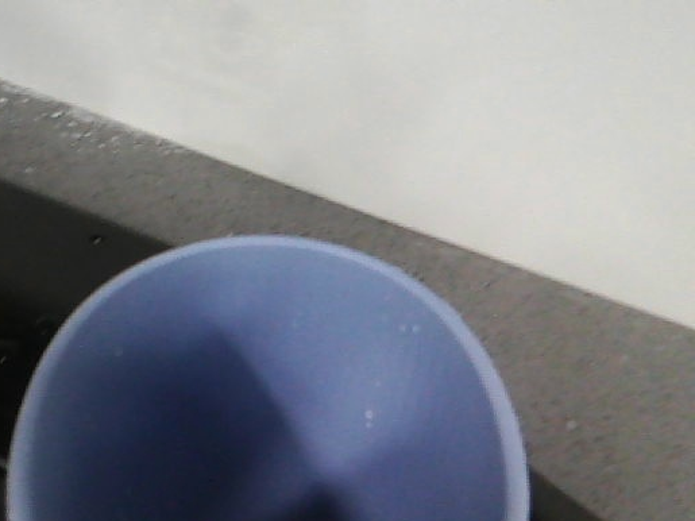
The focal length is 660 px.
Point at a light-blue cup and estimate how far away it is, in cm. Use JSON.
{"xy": [267, 452], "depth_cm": 15.2}
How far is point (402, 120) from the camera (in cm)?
36.5
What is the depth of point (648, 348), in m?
0.362
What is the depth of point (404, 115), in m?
0.362
